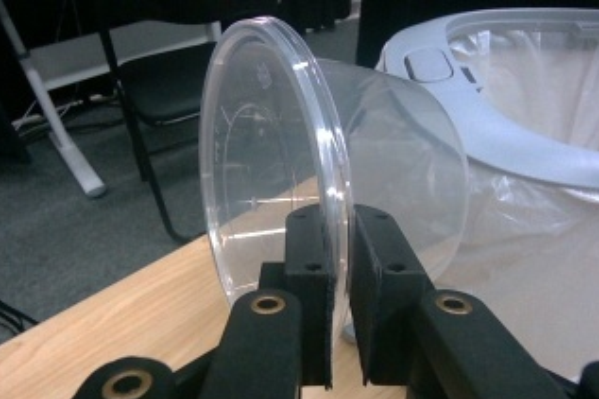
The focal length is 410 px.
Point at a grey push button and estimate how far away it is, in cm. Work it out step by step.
Position in the image: (427, 65)
Edges: (408, 69), (446, 61)
Size in the image = sqrt((446 - 408)**2 + (69 - 61)**2) = 39 px
Real size ~ 2.1 cm
Depth = focal length * real size / size in the image = 410 * 2.1 / 39 = 22.1 cm
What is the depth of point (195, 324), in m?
0.390
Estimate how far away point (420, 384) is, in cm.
7.7
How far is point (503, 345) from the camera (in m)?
0.062
